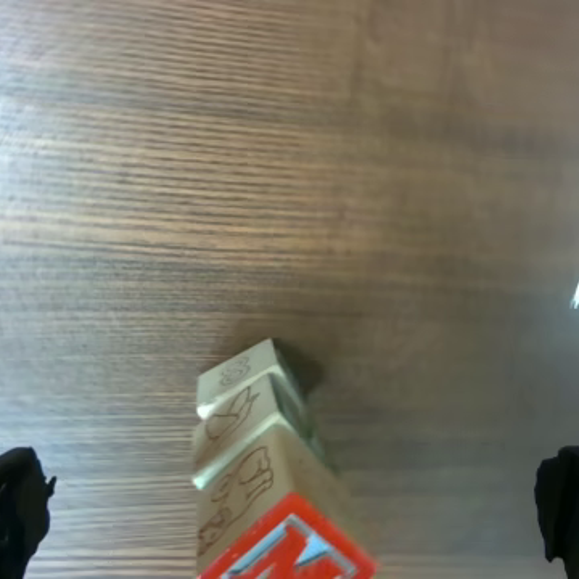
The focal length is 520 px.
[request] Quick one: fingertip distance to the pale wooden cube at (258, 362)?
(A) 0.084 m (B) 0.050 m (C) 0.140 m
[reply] (A) 0.084 m
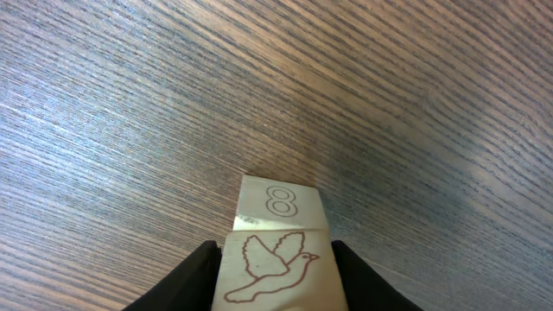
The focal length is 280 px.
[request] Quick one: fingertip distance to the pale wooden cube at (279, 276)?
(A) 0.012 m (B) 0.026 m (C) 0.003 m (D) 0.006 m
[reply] (B) 0.026 m
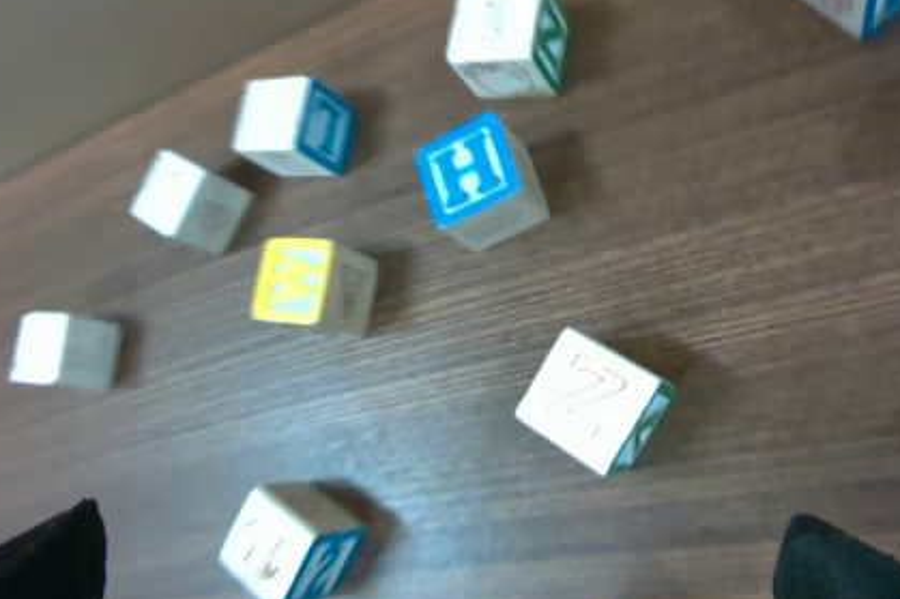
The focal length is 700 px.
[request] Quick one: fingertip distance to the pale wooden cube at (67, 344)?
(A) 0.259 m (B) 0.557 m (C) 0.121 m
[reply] (A) 0.259 m
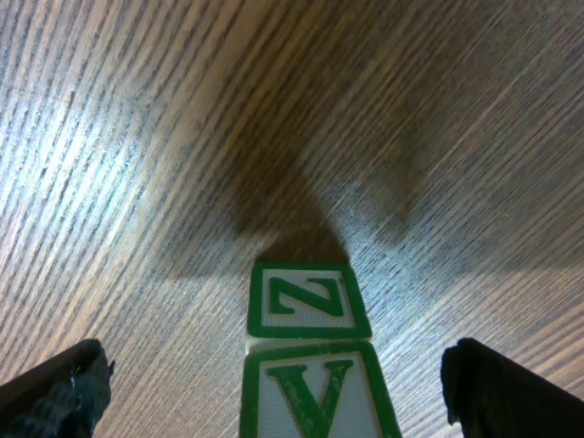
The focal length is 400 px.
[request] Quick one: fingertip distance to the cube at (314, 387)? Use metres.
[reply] 0.016 m.
